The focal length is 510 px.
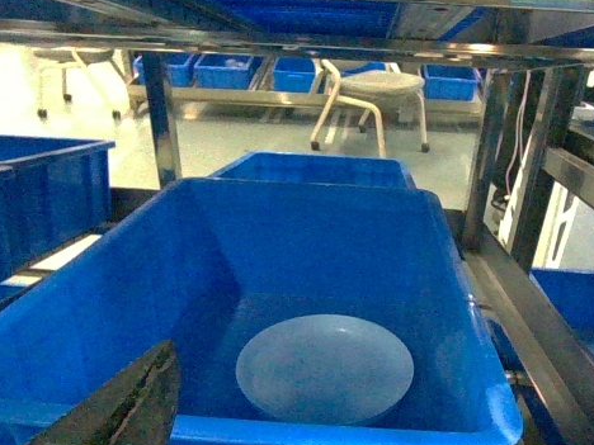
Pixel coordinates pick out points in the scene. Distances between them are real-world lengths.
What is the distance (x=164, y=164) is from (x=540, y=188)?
0.787 m

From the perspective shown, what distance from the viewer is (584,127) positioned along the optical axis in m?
0.915

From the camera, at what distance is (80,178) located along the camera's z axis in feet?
3.492

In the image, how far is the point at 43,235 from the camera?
95.6 centimetres

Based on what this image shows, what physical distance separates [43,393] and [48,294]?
0.071 meters

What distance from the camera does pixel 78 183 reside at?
3.461ft

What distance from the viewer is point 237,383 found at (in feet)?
1.681

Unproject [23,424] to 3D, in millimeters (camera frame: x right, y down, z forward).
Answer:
(-139, 103, 267)

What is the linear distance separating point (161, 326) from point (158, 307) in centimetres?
2.7

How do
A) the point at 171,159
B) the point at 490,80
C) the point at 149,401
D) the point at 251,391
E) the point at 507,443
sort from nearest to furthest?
the point at 149,401, the point at 507,443, the point at 251,391, the point at 490,80, the point at 171,159

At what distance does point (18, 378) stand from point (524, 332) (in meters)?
0.653

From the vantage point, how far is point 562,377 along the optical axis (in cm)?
61.0

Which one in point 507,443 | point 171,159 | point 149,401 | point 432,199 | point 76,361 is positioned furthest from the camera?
point 171,159

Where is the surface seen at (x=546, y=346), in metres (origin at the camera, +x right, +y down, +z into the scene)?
(0.344, 0.172, 0.667)

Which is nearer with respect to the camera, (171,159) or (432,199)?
(432,199)

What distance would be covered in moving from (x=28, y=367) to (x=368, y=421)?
29.0 cm

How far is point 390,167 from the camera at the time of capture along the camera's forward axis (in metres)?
1.082

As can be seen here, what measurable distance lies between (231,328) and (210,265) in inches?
4.18

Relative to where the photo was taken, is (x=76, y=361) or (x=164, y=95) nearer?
(x=76, y=361)

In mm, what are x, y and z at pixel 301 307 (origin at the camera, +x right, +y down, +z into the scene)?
(7, 117, 696)

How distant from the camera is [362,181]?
43.49 inches

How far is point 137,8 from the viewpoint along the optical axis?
40.9 centimetres

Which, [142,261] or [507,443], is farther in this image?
[142,261]
